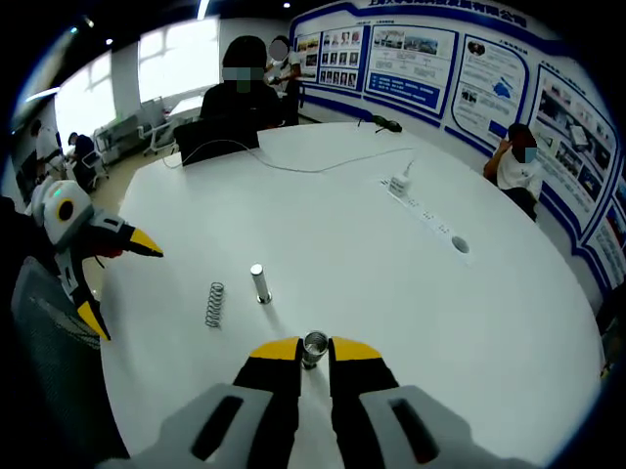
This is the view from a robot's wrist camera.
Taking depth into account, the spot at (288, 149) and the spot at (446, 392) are 59.9 centimetres apart.
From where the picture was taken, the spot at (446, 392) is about 14.7 centimetres away.
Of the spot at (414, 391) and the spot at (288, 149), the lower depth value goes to the spot at (414, 391).
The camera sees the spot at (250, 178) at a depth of 40.3 centimetres.
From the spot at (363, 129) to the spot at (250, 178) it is 58.0 centimetres.
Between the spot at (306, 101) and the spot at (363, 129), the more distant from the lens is the spot at (306, 101).
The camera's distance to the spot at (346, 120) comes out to 270.1 centimetres.
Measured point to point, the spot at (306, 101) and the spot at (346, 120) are 126.1 centimetres apart.
